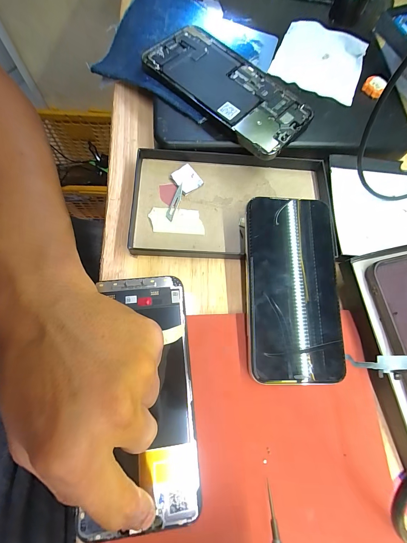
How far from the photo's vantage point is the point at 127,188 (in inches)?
9.00

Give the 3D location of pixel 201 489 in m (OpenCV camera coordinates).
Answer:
(-0.001, 0.139, 0.160)

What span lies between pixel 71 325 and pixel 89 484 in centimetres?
6.9

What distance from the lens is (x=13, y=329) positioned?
12.9 cm

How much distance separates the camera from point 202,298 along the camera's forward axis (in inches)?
8.04

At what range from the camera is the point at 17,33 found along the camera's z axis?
19.76 inches

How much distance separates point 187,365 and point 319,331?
0.10m

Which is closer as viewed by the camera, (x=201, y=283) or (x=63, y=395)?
(x=63, y=395)

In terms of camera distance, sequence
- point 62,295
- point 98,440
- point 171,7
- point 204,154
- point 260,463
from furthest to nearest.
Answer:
1. point 171,7
2. point 204,154
3. point 260,463
4. point 62,295
5. point 98,440

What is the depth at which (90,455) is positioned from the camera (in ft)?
0.34

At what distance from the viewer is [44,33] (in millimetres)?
502

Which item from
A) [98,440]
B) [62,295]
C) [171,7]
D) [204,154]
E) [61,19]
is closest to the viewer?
[98,440]

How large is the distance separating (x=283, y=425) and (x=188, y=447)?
0.07 m

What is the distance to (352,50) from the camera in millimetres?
261

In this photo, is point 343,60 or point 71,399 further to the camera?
point 343,60

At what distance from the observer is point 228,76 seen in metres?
0.24

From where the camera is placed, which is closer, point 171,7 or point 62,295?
point 62,295

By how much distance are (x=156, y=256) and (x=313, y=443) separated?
0.18 metres

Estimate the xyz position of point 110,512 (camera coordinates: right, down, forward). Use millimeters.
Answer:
(-41, 106, 111)

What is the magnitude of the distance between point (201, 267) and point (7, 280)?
0.13 meters

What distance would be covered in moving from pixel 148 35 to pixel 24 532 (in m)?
0.56

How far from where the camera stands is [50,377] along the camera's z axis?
115mm

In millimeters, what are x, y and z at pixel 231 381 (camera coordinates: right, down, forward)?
(20, 79, 180)
